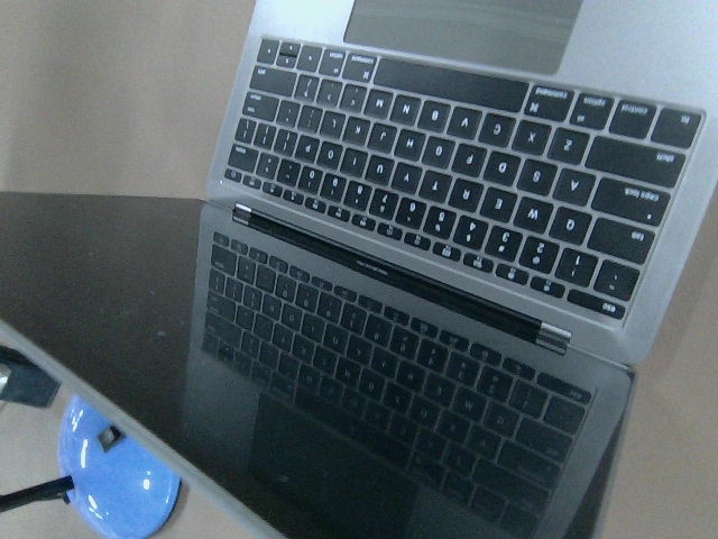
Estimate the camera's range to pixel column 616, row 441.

roughly 0.178 m

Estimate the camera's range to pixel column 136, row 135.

roughly 0.439 m

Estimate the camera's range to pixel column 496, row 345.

roughly 0.239 m

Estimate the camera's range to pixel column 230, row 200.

roughly 0.373 m

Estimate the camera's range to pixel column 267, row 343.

roughly 0.192 m

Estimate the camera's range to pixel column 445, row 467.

roughly 0.146 m

